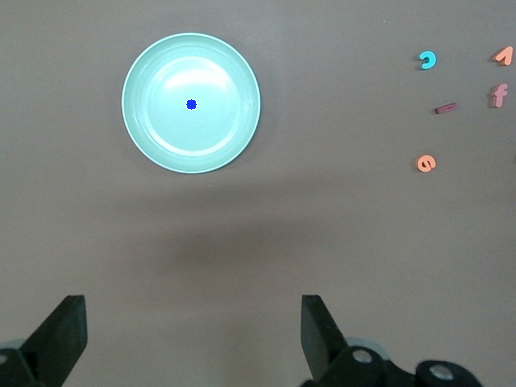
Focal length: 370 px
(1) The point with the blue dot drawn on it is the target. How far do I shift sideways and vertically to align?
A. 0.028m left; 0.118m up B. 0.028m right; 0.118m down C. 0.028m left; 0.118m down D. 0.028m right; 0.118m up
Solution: A
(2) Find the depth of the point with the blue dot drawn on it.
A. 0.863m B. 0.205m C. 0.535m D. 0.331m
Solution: C
